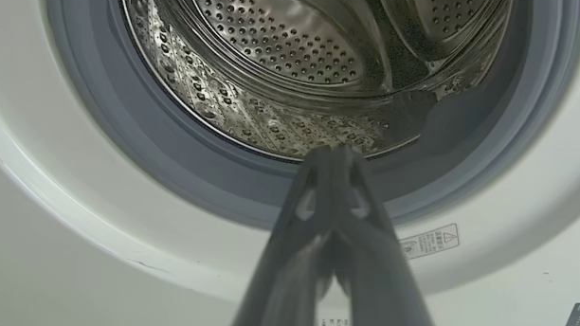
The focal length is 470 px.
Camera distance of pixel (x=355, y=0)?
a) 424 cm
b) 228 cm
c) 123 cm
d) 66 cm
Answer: d
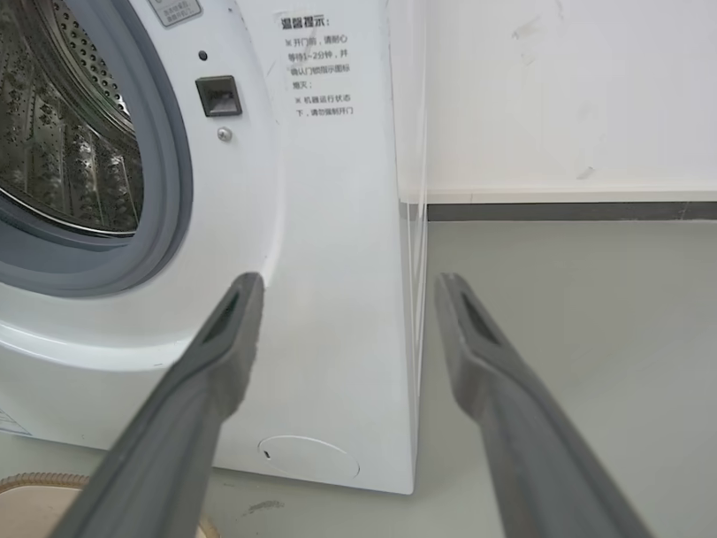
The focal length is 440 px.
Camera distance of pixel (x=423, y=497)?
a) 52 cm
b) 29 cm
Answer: a
